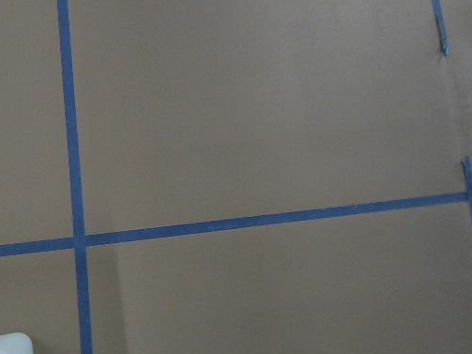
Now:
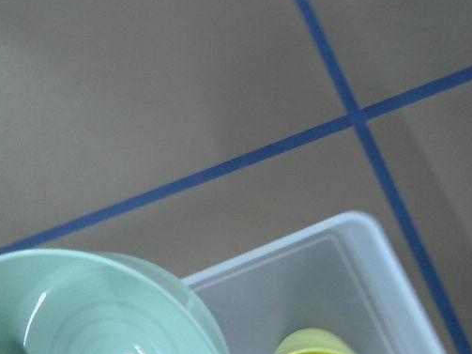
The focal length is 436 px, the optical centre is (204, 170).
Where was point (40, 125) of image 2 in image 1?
out of view
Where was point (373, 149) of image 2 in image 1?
[83, 273]
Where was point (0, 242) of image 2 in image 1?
out of view
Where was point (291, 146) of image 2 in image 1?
[16, 253]
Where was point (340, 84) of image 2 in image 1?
[75, 210]
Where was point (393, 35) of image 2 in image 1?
[129, 182]
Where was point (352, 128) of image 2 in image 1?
[73, 250]
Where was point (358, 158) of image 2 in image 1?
[70, 277]
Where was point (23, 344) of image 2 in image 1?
out of view
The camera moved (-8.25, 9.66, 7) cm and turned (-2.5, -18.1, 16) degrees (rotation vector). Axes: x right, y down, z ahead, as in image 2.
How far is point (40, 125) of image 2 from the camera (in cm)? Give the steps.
Match in image 1: out of view, so can't triangulate
Estimated depth ≈ 37.9 cm
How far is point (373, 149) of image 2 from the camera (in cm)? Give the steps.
Match in image 1: (83, 273)
Lens distortion: small
With the camera's turn undone = (83, 273) rotated by (2.5, 18.1, -16) degrees = (252, 260)
Disparity in x = 252 - 373 = -121 px
Pixels from centre = 252 - 204 = 48 px
Depth = (focal length * move right - pixels from centre * move ahead) / disparity = (436 * (-8.25) - 48 * 7) / (-121) = (-3597 - 336) / (-121) = -3933 / (-121) = 32.5 cm
